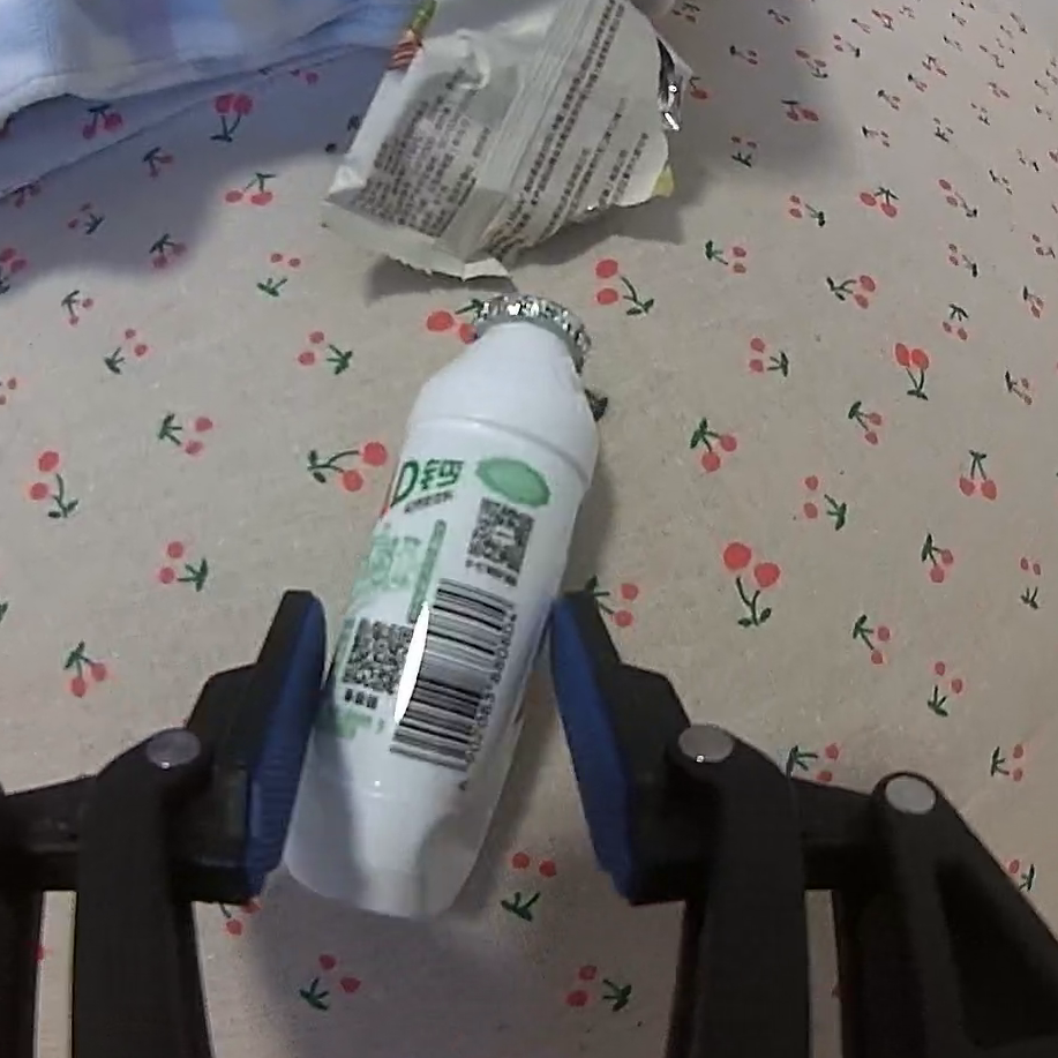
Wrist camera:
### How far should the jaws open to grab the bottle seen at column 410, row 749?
~2.9 cm

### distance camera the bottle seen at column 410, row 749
~9.0 cm

